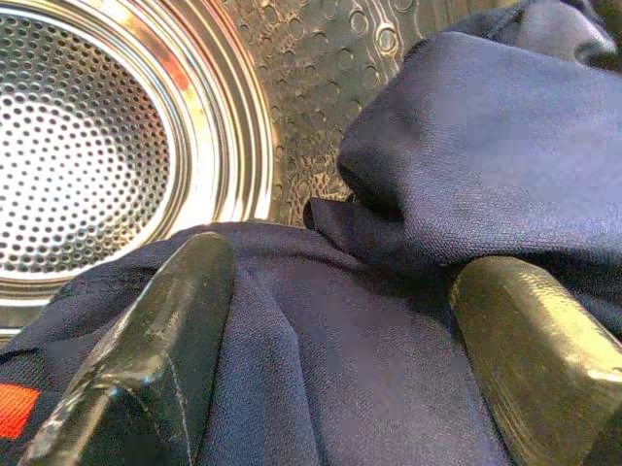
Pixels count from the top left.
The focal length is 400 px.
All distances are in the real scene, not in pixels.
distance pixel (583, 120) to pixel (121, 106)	0.588 m
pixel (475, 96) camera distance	0.098 m
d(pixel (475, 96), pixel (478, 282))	0.047 m
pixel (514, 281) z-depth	0.072 m
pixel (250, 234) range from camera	0.126 m
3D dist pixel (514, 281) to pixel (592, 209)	0.028 m
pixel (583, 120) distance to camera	0.095 m
